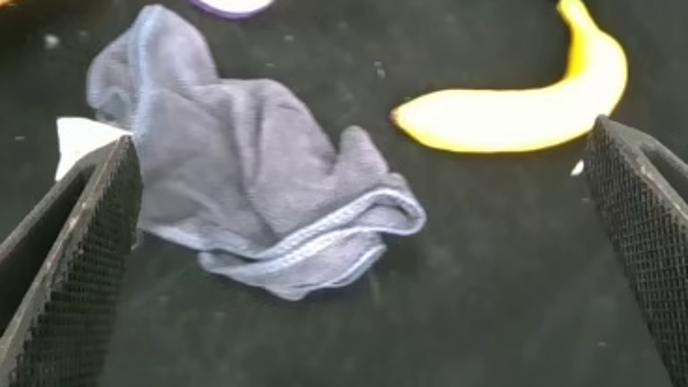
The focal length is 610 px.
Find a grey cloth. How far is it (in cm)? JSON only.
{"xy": [281, 204], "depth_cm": 25.0}
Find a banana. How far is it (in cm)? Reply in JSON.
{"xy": [472, 122], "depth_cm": 33.3}
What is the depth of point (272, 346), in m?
0.276
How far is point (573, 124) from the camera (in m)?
0.358
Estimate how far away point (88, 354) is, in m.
0.093
